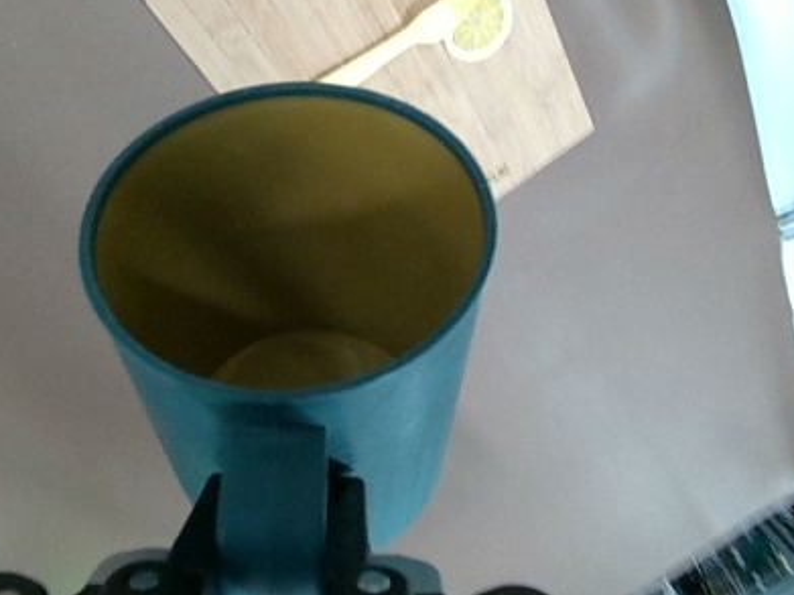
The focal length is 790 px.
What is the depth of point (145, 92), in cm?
54.5
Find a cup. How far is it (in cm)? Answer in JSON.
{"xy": [287, 244], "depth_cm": 19.5}
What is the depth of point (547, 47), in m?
0.62
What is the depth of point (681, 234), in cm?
85.2
